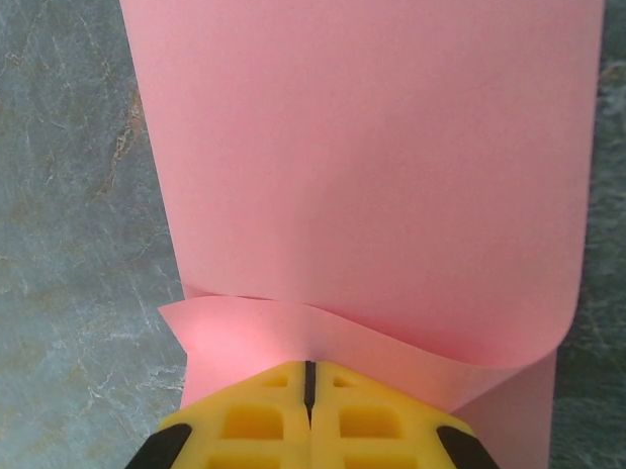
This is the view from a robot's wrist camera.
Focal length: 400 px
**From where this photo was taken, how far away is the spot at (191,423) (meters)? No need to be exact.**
0.06 m

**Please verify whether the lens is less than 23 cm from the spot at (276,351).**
Yes

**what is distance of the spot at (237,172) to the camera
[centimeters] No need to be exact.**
9 cm

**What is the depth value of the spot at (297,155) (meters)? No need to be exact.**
0.08 m

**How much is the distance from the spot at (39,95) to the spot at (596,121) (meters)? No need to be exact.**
0.16 m

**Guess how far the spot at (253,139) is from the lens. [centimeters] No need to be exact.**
8 cm

